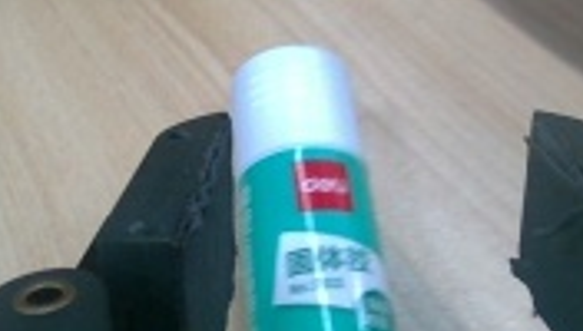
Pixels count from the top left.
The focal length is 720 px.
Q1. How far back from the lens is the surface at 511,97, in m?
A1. Roughly 0.160m.

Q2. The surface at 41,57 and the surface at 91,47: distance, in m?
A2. Roughly 0.013m.

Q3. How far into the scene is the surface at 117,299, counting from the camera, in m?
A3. Roughly 0.073m.

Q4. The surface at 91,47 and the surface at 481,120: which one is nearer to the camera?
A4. The surface at 481,120.

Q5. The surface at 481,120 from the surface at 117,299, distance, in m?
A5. Roughly 0.106m.

